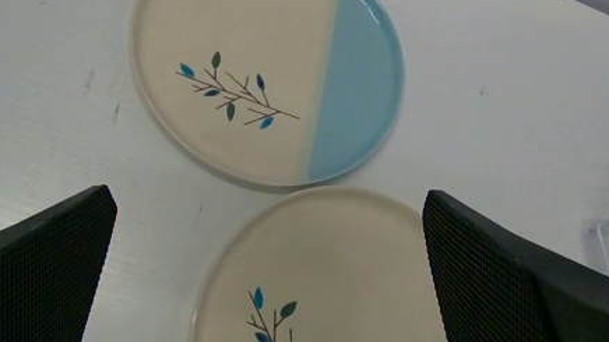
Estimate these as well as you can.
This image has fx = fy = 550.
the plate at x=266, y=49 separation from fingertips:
27.2 centimeters.
